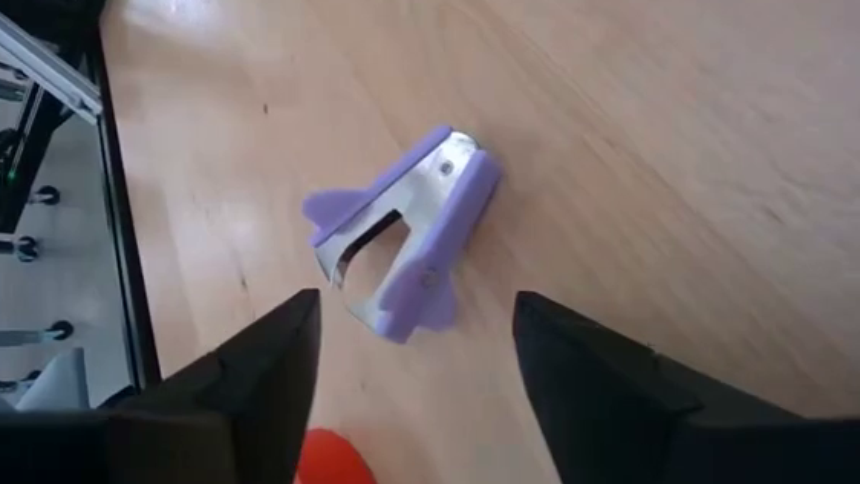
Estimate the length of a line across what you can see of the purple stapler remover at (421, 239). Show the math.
Actual size ~ 3.9 cm
Edge pixels: (387, 174), (455, 301)
Size in the image = sqrt((455 - 387)**2 + (301 - 174)**2) = 144 px
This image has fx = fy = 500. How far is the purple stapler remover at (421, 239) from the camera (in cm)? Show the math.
Depth = focal length * actual size / size in the image = 500 * 3.9 / 144 = 13.5 cm
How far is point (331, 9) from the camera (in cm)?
19.3
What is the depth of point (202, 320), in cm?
23.4
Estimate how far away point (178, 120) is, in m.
0.286
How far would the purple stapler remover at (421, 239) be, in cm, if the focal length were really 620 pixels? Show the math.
Depth = focal length * actual size / size in the image = 620 * 3.9 / 144 = 16.8 cm
